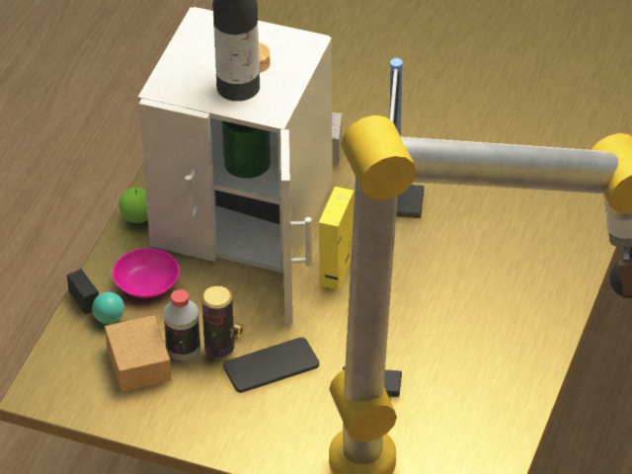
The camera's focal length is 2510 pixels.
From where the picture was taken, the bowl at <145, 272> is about 453 cm away.
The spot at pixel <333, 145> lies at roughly 469 cm from the camera.
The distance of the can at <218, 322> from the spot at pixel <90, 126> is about 192 cm.
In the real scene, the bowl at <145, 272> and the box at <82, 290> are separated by 14 cm, point to point.
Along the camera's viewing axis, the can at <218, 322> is 431 cm out.
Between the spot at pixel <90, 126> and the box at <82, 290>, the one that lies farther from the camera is the spot at pixel <90, 126>.
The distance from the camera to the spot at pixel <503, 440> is 424 cm.
